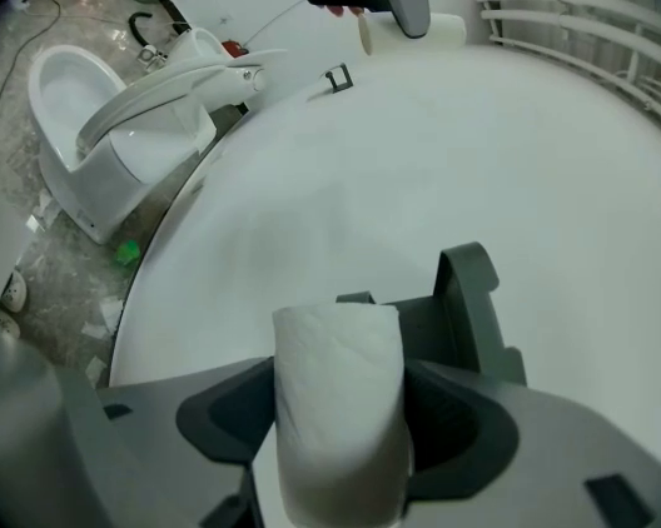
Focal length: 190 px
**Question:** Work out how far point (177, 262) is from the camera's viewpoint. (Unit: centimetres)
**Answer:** 45 centimeters

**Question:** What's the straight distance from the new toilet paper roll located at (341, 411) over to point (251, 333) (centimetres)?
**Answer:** 22 centimeters

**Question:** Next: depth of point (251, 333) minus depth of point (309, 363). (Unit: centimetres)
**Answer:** 17 centimeters

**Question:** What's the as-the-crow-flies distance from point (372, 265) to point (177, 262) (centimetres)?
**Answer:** 53 centimeters

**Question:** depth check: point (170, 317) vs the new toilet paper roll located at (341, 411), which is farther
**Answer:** Point (170, 317)

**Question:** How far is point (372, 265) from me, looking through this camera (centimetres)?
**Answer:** 22 centimeters

